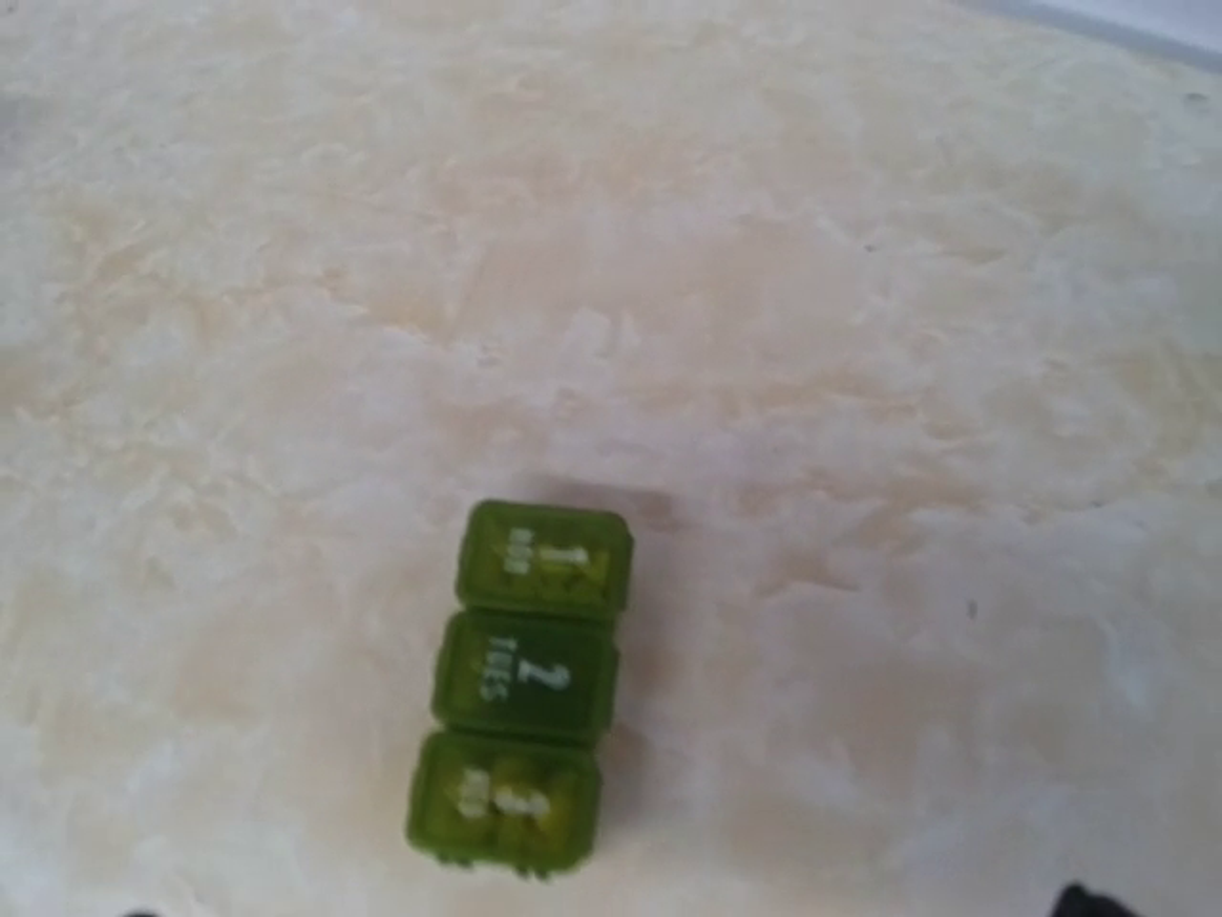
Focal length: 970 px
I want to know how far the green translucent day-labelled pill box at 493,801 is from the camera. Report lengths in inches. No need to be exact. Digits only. 8
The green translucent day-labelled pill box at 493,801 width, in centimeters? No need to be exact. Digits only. 3
